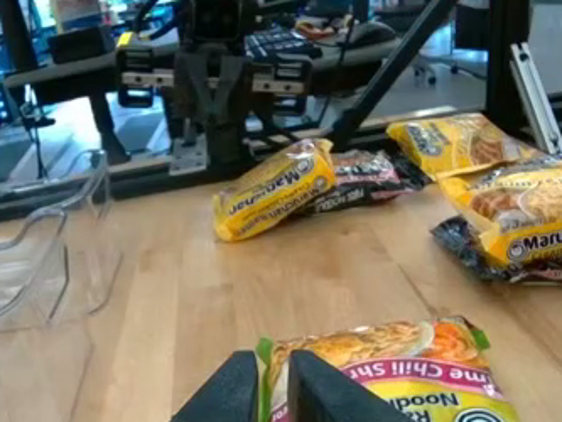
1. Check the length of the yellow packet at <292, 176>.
136 millimeters.
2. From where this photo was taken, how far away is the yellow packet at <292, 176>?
536 millimeters.
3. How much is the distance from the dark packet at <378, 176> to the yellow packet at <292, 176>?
104 millimeters.
